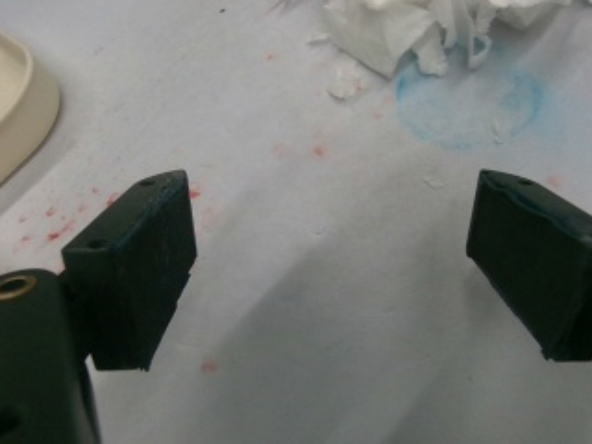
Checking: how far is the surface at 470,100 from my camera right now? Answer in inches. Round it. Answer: 5 in.
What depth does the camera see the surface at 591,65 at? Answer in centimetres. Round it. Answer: 12 cm.
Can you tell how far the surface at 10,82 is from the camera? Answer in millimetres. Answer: 197 mm.
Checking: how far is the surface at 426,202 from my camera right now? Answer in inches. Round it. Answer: 5 in.
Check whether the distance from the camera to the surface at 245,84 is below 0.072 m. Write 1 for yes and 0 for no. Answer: 0
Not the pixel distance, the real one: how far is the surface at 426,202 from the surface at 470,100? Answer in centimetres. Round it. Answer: 4 cm.
